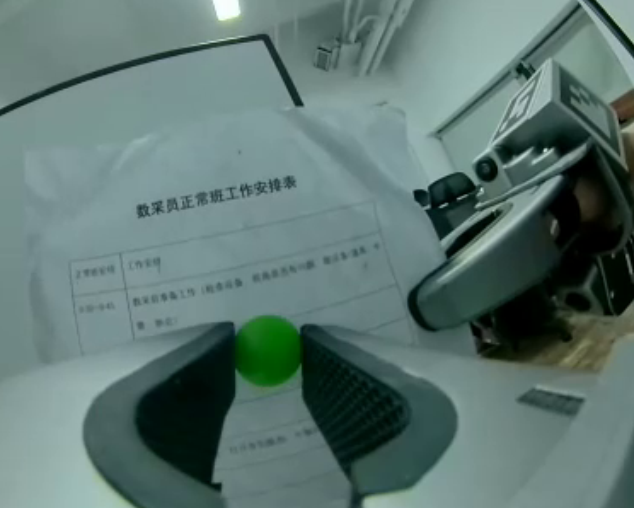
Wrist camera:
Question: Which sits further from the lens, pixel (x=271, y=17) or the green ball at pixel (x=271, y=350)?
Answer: pixel (x=271, y=17)

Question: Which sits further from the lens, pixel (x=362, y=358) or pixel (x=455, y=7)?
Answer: pixel (x=455, y=7)

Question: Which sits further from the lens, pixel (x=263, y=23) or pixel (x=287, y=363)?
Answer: pixel (x=263, y=23)

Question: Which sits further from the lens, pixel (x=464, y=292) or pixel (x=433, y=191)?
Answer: pixel (x=433, y=191)

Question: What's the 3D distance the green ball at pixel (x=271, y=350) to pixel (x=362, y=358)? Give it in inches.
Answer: 2.0 inches

